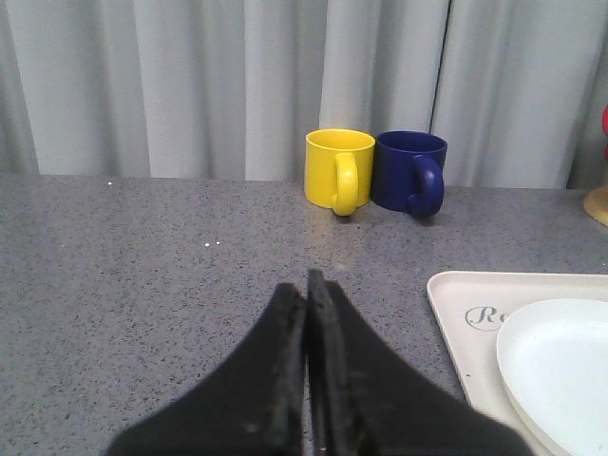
What's the distance from my viewpoint to the spot at pixel (x=490, y=151)? Use a full sentence.
Answer:
The estimated depth of the spot at pixel (x=490, y=151) from the camera is 658 mm.
Let me know whether the spot at pixel (x=235, y=139) is farther from the camera than 1000 mm.
Answer:
No.
the camera and the spot at pixel (x=73, y=220) more than 420 mm apart?
Answer:
Yes.
From the viewpoint of this shot, is the spot at pixel (x=522, y=346) under 900 mm away?
Answer:
Yes.
Where along the depth axis is the spot at pixel (x=82, y=152), counting from the camera? Use a full sentence.
Answer:
Along the camera's viewing axis, the spot at pixel (x=82, y=152) is 669 mm out.
Tell me the distance from the viewpoint to the spot at pixel (x=257, y=251). Use a full sentence.
Answer:
Seen from the camera, the spot at pixel (x=257, y=251) lies at a depth of 495 mm.
